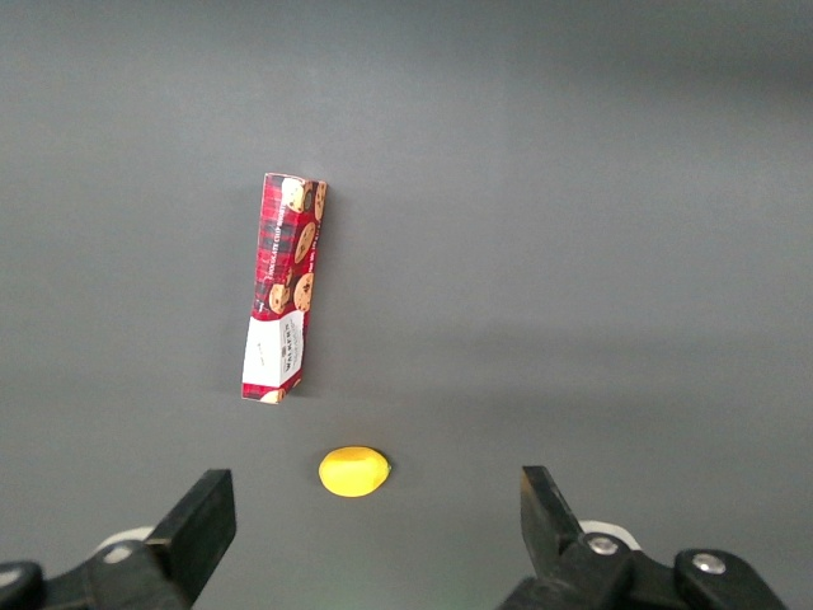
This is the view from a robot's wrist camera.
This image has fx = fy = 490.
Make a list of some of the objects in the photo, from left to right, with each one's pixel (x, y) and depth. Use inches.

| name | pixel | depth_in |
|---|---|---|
| red cookie box | [292, 207] | 18.4 |
| yellow lemon | [355, 470] | 22.4 |

